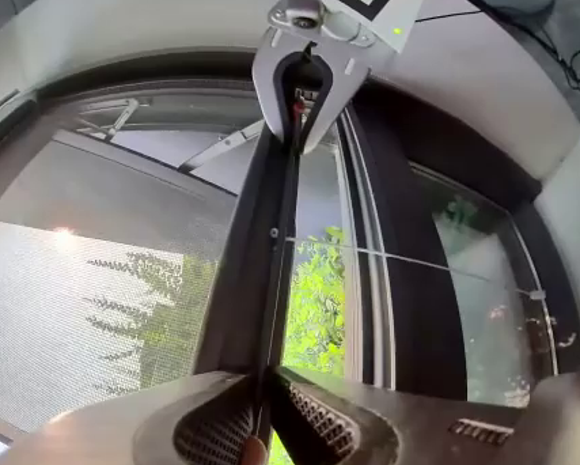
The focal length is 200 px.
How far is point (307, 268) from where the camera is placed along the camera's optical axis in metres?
0.67

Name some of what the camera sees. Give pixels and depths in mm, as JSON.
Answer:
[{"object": "bar", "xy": [277, 244], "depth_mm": 132}]

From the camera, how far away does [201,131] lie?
1.424ft

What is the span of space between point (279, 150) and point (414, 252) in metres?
0.15

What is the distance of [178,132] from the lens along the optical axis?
43.0 cm

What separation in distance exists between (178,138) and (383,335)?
54.5 centimetres

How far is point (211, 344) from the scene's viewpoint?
92mm

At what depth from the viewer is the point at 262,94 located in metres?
0.18

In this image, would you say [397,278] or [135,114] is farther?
[135,114]

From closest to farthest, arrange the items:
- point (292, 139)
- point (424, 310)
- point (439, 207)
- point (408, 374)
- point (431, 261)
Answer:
point (408, 374)
point (424, 310)
point (431, 261)
point (292, 139)
point (439, 207)

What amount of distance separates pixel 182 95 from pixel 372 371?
495 mm

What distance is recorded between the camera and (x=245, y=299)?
10.9cm

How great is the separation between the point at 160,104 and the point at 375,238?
1.554ft

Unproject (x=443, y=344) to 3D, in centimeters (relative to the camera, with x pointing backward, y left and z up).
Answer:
(-12.6, -12.1, -8.1)

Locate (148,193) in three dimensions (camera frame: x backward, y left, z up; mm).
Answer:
(-461, 359, 111)

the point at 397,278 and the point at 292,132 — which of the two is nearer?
the point at 397,278

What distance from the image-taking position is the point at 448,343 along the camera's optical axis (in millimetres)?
128

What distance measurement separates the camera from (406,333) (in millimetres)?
119
